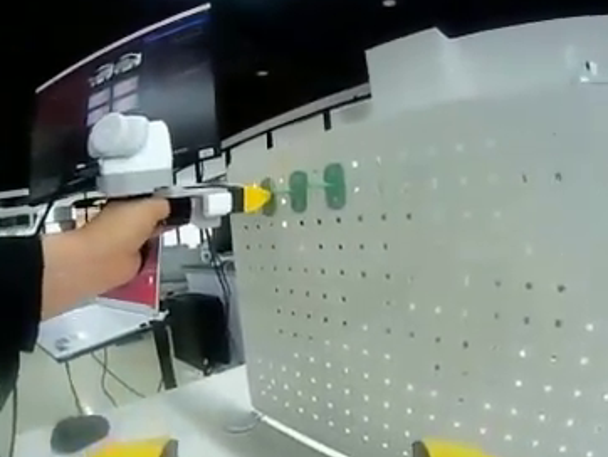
1. How much deeper does point 241,432 sit in the image than point 330,229? Roughly is fine. Write numbers in words.
Eight centimetres
2. Work out how far point 197,304 is from the camera's viewpoint. Roughly is fine. Write numbers in words.
Two hundred fifty-one centimetres
3. closest to cam between point 333,441 and point 118,229?
Point 118,229
4. Distance of point 330,229 relative to point 118,229? Roughly is fine. Write numbers in words.
Twenty centimetres
5. Estimate depth: point 450,315. Roughly is fine. Write numbers in words.
Twenty-six centimetres
6. Could you estimate how far point 474,192 is from the camera? Roughly is fine. Write numbers in words.
Twenty-five centimetres
